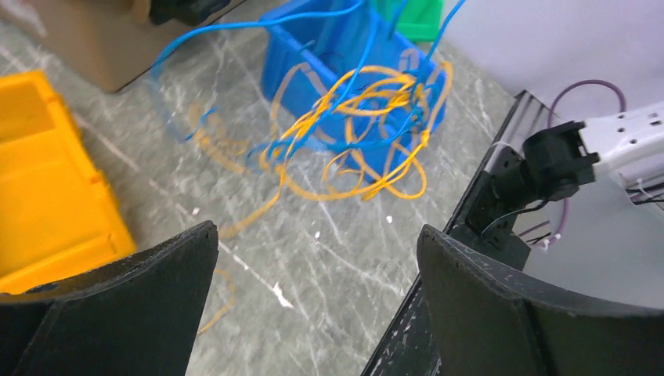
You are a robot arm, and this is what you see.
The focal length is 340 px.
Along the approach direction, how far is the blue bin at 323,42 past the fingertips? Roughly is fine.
approx. 42 cm

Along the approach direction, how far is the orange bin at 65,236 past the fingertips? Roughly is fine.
approx. 9 cm

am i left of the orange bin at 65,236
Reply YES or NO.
NO

